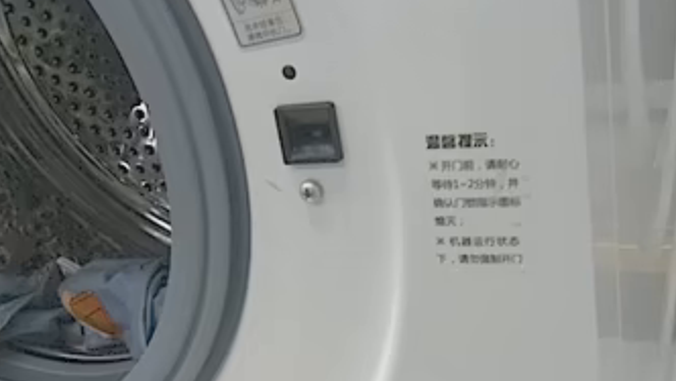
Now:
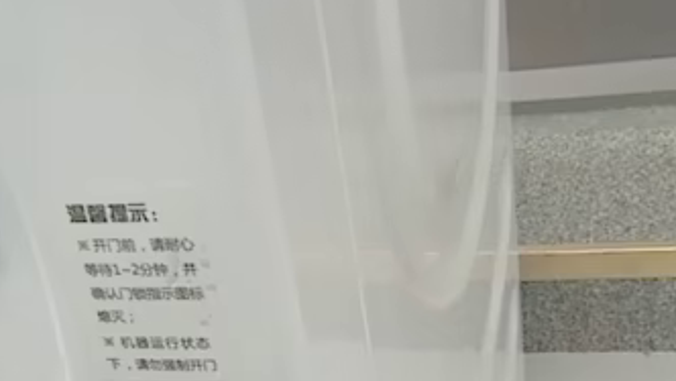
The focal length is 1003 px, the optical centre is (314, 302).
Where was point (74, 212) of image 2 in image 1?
[430, 141]
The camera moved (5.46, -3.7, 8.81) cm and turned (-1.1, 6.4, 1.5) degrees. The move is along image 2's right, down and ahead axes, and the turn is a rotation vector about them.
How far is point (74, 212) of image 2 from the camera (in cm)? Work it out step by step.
In image 1: (430, 141)
Lens distortion: small
With the camera's turn undone = (430, 141) rotated by (1.1, -6.4, -1.5) degrees = (313, 121)
Disparity in x = 313 − 74 = 239 px
Pixels from centre = 313 − 314 = -1 px
Depth = (focal length × move right − pixels from centre × move ahead) ÷ disparity = (1003 × 5.46 − (-1) × 8.81) ÷ 239 = (5476.38 − (-8.81)) ÷ 239 = 5485.19 ÷ 239 = 23.0 cm
